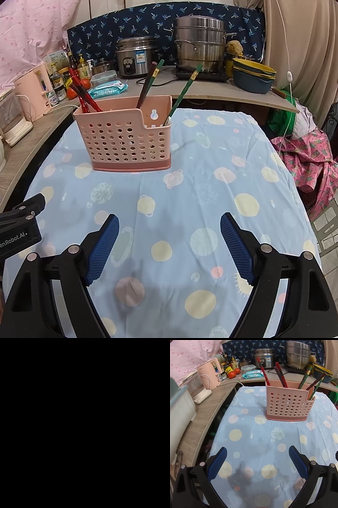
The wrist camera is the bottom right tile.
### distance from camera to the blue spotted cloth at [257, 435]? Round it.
29 centimetres

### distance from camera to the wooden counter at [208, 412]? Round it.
36 centimetres

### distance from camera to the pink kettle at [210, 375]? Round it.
46 centimetres

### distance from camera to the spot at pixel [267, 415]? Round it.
32 centimetres

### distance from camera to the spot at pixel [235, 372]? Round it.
69 centimetres

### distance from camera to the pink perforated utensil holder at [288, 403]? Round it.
25 centimetres

